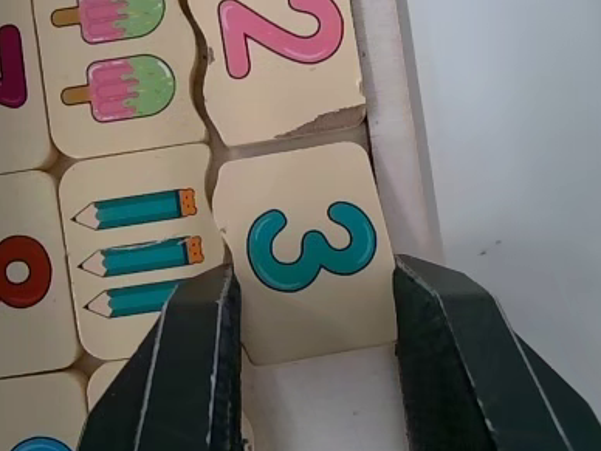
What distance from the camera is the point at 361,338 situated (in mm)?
98

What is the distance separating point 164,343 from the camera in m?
0.074

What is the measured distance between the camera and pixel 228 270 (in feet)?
0.321

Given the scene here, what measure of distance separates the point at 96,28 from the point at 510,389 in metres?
0.088

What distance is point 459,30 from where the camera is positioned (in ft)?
0.367

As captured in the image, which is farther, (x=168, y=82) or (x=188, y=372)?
(x=168, y=82)

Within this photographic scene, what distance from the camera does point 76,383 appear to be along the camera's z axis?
0.337ft

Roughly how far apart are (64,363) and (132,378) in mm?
41

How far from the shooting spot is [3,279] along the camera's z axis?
10.3 cm

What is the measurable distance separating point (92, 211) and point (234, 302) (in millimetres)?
32

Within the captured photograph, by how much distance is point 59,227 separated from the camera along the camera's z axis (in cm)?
10.4

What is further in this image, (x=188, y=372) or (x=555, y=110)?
(x=555, y=110)

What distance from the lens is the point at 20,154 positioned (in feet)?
0.340

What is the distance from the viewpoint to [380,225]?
10.0 centimetres

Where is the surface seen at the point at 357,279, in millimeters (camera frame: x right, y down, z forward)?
(9, 9, 98)

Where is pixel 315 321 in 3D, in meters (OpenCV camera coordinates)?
(0.002, 0.016, 0.098)

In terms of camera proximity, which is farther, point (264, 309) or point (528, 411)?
point (264, 309)

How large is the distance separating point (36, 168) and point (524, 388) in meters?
0.084

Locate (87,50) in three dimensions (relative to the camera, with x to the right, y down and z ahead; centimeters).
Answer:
(-3.8, -3.1, 10.5)
